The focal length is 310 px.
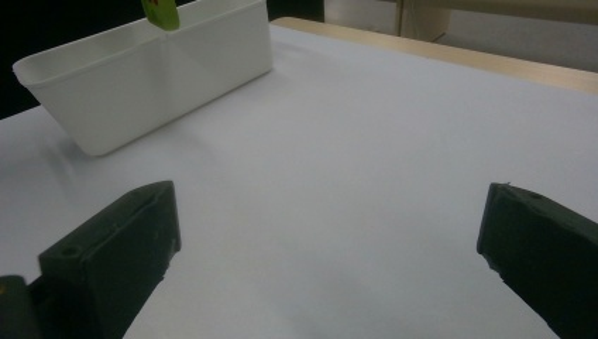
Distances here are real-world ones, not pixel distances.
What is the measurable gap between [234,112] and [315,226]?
0.198 metres

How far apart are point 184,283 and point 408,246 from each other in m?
0.158

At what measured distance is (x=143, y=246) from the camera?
2.70 inches

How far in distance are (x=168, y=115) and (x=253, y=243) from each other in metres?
0.212

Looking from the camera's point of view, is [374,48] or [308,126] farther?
[374,48]

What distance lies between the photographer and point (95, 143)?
1.059 feet

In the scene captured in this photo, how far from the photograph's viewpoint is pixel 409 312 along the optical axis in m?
0.181

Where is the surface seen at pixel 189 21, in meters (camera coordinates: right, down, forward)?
(-0.153, -0.207, 0.429)

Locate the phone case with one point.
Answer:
(161, 13)

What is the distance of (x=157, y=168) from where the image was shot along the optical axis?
0.310 metres

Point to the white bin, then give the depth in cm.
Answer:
(141, 69), 31.6 cm

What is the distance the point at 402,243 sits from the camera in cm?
21.5

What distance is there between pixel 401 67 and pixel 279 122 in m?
0.186

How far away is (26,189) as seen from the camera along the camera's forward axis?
0.311 m

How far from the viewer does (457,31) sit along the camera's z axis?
6.916 ft

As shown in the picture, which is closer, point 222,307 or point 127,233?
point 127,233

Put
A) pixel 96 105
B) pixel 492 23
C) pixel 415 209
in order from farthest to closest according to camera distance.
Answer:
pixel 492 23
pixel 96 105
pixel 415 209

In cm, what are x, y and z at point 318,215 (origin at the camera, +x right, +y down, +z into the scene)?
(1.6, 3.6, 24.2)

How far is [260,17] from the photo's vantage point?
1.242ft
